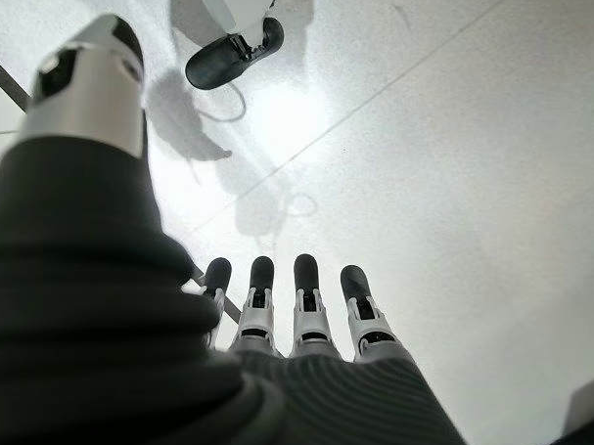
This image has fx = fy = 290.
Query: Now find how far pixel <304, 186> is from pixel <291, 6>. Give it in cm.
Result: 27.2 cm
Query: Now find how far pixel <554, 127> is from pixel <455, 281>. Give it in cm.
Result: 32.4 cm
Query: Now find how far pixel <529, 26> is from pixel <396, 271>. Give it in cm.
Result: 45.4 cm
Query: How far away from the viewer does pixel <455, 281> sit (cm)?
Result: 64.0 cm
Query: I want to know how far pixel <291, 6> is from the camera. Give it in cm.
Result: 43.3 cm
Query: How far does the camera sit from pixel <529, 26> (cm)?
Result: 48.2 cm
